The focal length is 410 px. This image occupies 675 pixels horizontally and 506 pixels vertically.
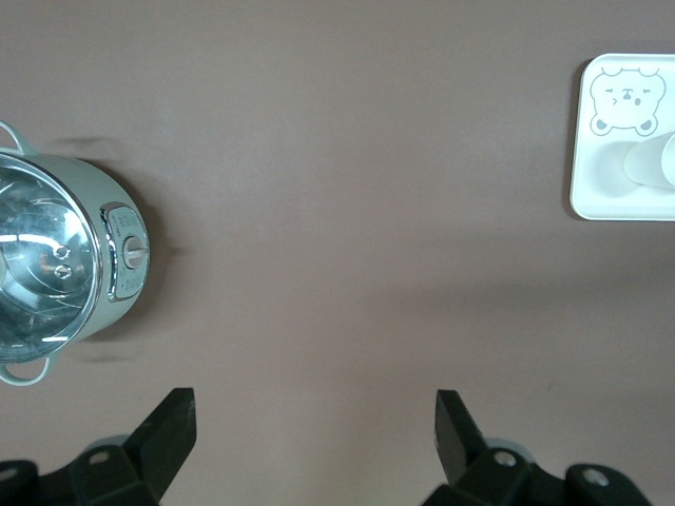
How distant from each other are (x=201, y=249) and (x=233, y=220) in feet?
0.20

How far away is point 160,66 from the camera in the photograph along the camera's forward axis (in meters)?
0.55

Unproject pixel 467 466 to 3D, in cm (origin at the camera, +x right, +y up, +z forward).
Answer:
(3.5, -5.8, 11.2)

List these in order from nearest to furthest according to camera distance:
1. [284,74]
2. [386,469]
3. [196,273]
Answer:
[284,74] < [196,273] < [386,469]

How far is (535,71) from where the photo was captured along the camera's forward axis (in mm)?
553

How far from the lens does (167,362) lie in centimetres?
60.9

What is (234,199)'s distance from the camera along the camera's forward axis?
1.887ft

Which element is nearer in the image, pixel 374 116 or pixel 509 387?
pixel 374 116

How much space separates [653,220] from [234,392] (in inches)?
26.13

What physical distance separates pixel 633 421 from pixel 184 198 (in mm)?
756

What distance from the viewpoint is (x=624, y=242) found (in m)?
0.59

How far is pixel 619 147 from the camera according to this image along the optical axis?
0.57 meters

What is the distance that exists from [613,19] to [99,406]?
3.013 feet

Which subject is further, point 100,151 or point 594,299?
point 594,299

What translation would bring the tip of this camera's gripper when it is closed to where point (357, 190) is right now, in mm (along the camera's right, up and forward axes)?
(33, 157, 410)

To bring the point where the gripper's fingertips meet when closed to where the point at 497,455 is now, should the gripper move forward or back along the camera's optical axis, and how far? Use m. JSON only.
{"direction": "back", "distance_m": 0.057}

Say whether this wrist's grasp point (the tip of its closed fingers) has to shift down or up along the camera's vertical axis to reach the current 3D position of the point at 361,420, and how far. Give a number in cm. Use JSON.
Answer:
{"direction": "down", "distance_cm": 18.7}

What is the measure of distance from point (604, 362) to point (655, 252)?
17.8cm

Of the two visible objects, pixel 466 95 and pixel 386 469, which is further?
pixel 386 469

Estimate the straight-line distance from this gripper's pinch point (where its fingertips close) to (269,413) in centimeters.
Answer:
50.1

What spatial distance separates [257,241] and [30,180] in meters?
0.28

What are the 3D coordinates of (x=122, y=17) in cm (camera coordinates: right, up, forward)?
(-29.0, 32.0, 53.9)

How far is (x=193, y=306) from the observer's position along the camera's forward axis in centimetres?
59.7

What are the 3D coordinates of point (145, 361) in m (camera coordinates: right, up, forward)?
(-0.293, -0.155, 0.609)

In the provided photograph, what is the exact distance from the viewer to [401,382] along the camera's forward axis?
61.6cm

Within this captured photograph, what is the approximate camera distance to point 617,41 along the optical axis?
549mm

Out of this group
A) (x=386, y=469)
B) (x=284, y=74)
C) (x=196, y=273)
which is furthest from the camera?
(x=386, y=469)
